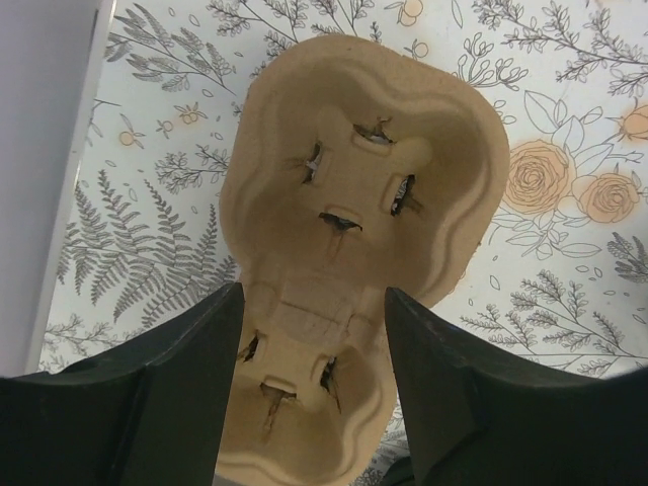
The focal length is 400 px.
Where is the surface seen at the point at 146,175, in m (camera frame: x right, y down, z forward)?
(-0.103, -0.043, 0.239)

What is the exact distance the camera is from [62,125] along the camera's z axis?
24.4cm

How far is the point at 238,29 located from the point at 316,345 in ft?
0.55

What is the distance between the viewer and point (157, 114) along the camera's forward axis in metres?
0.23

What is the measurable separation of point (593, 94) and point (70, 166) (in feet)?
0.98

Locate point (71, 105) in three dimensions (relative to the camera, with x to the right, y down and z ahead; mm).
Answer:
(-150, -86, 240)

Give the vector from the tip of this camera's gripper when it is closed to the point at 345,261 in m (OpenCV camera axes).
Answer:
(0.015, -0.011, 0.036)

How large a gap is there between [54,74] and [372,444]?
0.28 m

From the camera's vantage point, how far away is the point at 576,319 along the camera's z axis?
229 mm

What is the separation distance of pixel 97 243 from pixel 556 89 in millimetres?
280

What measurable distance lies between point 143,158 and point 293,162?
112 mm

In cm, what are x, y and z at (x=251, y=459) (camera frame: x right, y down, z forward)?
(-3.3, 11.0, 20.4)

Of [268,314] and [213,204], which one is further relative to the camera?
[213,204]

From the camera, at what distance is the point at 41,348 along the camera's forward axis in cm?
28.9

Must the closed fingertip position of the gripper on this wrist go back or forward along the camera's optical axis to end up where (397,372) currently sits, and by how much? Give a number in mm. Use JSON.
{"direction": "back", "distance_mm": 26}

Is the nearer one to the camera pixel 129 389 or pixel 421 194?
pixel 129 389

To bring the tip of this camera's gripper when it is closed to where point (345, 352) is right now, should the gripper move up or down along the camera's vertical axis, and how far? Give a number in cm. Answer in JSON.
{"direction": "down", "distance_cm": 4.1}

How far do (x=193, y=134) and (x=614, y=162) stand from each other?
22.7 cm

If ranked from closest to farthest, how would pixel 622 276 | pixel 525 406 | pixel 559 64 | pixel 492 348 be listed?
pixel 525 406, pixel 492 348, pixel 559 64, pixel 622 276

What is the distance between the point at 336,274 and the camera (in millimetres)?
177

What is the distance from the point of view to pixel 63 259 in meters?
0.26

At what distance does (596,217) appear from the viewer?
0.695 feet

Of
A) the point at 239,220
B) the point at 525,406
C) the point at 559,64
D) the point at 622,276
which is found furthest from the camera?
the point at 622,276

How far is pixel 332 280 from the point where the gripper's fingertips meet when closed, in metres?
0.03

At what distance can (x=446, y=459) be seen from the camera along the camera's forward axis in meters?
0.08

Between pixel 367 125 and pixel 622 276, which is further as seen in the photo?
pixel 622 276

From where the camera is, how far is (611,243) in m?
0.21
